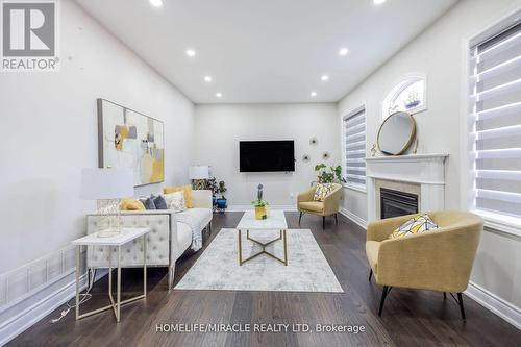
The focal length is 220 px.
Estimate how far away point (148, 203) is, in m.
2.91
